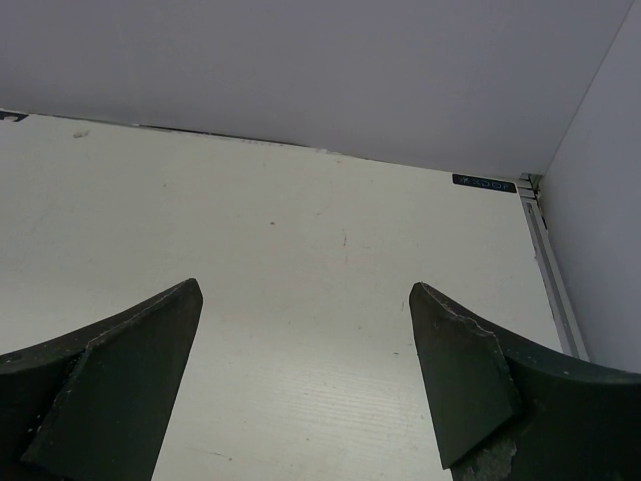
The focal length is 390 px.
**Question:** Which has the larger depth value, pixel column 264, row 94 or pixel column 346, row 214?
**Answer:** pixel column 264, row 94

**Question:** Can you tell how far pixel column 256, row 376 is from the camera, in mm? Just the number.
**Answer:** 415

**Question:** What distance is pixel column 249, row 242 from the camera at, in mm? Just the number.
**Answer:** 561

